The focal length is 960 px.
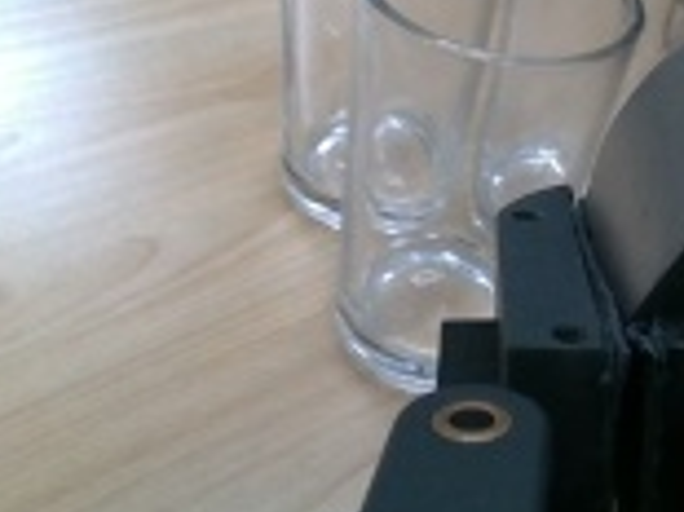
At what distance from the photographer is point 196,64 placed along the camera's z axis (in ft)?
1.183

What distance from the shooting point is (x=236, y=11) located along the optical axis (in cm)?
38.8

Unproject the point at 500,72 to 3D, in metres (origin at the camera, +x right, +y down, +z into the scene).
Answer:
(0.031, -0.036, 0.183)

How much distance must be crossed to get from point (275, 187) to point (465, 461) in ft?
0.827

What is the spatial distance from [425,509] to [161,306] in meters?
0.221

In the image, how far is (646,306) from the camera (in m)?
0.085

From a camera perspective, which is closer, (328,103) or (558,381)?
(558,381)

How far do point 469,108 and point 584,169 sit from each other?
37 millimetres

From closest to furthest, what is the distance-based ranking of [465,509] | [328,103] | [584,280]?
[465,509]
[584,280]
[328,103]

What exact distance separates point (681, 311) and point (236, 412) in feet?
0.605

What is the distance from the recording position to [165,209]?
30.5 centimetres

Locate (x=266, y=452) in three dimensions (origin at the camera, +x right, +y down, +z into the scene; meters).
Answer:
(-0.017, 0.049, 0.247)

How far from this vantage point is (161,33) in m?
0.372

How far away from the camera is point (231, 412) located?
255 mm

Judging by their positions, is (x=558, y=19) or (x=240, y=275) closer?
(x=558, y=19)

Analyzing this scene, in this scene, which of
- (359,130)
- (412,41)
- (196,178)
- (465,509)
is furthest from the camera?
(196,178)

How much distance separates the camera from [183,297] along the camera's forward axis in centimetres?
28.1

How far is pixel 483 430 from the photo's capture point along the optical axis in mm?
73

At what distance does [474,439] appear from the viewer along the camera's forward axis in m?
0.071

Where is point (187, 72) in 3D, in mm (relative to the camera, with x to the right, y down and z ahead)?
(-54, -66, 356)

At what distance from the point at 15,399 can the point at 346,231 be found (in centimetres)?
9.1

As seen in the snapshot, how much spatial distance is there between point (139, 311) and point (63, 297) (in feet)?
0.067
